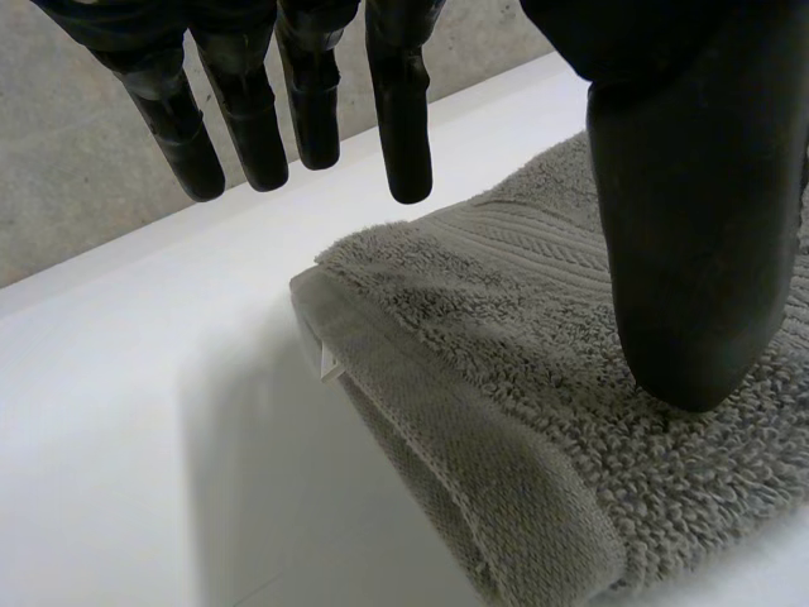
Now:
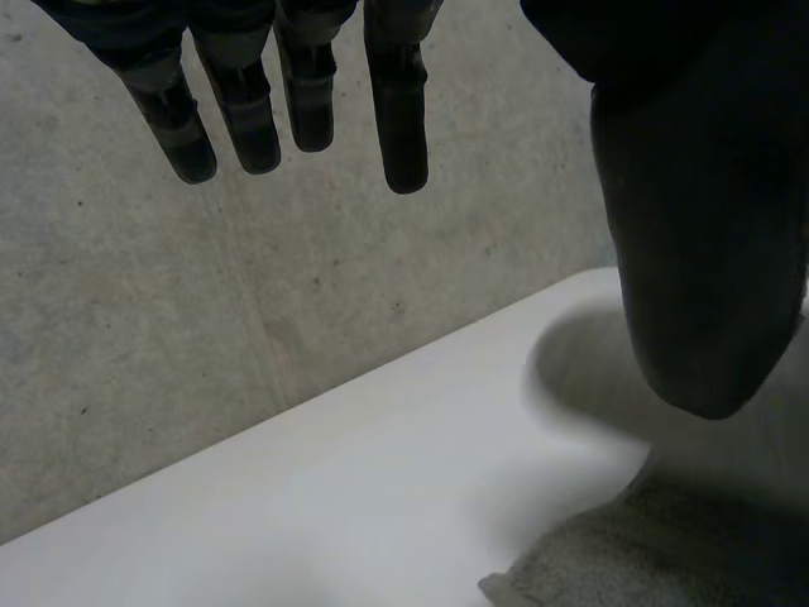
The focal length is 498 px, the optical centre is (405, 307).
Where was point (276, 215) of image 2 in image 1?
out of view
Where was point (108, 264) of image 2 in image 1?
out of view
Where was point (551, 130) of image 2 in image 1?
out of view
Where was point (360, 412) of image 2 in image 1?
[478, 105]
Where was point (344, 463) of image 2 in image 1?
[475, 129]
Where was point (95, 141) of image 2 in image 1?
out of view
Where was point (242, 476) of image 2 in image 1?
[369, 152]
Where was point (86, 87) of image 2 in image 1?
out of view
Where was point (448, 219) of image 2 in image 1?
out of view
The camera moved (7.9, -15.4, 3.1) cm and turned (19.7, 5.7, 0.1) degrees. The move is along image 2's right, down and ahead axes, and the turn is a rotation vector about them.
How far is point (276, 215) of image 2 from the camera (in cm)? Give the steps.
In image 1: out of view, so can't triangulate
Depth by eye ~ 65.3 cm
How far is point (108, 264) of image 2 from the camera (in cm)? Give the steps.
In image 1: out of view, so can't triangulate
Depth by eye ~ 55.2 cm
